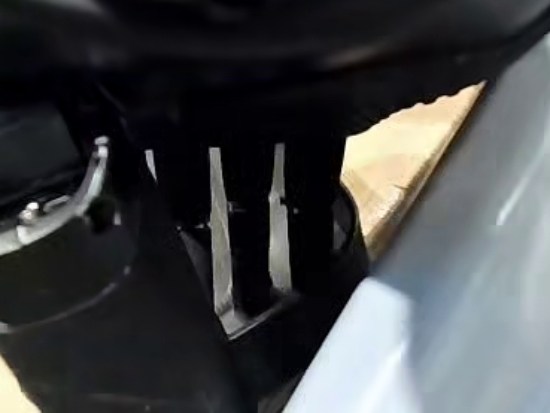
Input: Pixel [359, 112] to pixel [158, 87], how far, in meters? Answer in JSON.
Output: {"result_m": 0.029}
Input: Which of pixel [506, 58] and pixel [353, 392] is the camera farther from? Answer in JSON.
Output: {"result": "pixel [353, 392]"}
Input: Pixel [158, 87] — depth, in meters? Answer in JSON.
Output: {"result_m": 0.058}
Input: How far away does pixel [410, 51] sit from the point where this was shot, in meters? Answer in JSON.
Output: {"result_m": 0.061}
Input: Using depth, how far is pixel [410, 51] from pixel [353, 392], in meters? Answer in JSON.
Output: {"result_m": 0.079}
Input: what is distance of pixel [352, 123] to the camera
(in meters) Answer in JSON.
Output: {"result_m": 0.071}
